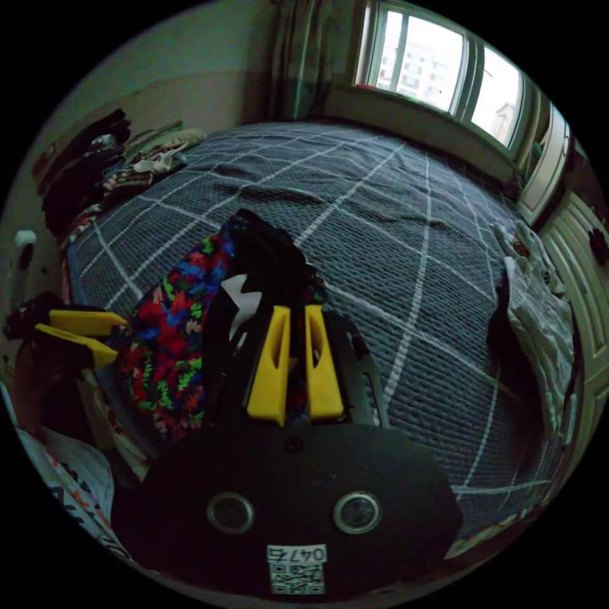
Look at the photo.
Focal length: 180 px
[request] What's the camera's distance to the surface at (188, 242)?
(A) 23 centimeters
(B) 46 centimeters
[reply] (A) 23 centimeters
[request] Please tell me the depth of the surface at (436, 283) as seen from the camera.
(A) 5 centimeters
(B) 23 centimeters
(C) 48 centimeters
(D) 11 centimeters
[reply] (B) 23 centimeters
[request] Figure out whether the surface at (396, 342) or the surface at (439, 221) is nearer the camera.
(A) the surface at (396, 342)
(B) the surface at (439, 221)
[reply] (A) the surface at (396, 342)
